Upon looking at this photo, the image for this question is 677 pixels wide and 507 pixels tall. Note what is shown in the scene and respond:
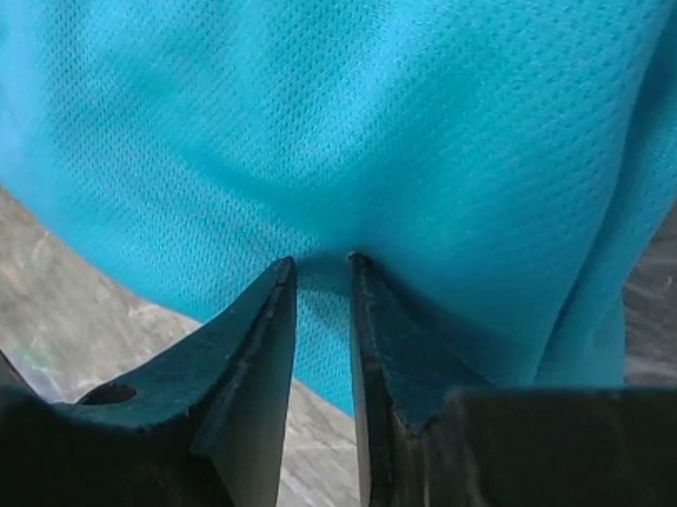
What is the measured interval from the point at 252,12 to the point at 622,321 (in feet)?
0.291

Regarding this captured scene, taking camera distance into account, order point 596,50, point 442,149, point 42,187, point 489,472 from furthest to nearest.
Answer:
1. point 42,187
2. point 442,149
3. point 596,50
4. point 489,472

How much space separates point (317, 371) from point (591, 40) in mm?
107

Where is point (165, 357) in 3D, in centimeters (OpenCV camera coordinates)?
(-2.4, 1.4, 9.2)

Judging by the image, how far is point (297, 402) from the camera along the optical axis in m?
0.216

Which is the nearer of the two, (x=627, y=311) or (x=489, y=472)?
(x=489, y=472)

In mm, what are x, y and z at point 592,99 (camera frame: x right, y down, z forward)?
(34, -21, 87)

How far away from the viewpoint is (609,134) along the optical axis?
8.8cm

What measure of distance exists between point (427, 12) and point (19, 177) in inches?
5.87

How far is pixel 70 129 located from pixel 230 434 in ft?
0.360

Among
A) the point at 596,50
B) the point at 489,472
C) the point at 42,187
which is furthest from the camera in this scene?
the point at 42,187

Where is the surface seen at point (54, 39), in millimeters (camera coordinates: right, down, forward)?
(-69, -52, 156)

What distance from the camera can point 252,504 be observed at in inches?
4.36

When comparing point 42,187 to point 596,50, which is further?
point 42,187

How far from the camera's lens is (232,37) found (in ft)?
0.408

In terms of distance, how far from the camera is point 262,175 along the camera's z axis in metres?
0.138

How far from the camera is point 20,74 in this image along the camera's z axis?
6.69 inches

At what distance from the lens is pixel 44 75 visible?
0.163 meters

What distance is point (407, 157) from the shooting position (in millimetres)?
113

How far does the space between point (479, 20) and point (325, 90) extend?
35 millimetres

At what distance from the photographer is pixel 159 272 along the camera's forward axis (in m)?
0.175

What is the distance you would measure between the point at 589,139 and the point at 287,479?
0.636 feet

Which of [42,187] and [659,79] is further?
[42,187]
